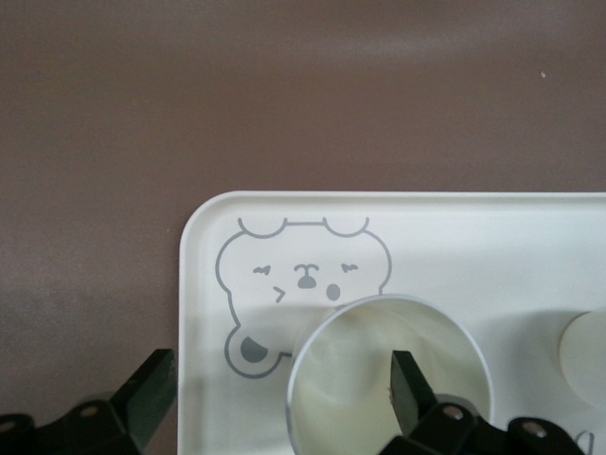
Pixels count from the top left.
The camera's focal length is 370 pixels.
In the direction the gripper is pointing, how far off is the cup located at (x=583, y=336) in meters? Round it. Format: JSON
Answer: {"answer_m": 0.05}
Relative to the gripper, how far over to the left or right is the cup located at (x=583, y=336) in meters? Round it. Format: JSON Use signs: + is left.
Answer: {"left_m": -0.17}
